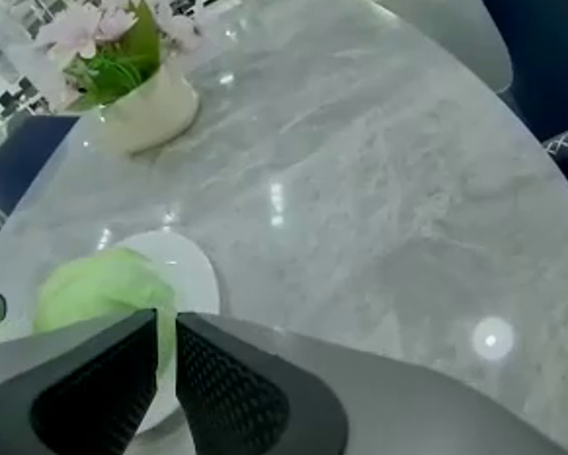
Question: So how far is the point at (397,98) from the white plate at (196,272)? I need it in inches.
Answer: 8.1 inches

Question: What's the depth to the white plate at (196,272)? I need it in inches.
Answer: 7.9 inches

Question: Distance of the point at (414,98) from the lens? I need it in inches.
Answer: 9.0 inches

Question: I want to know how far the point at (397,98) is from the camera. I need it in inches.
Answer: 9.3 inches

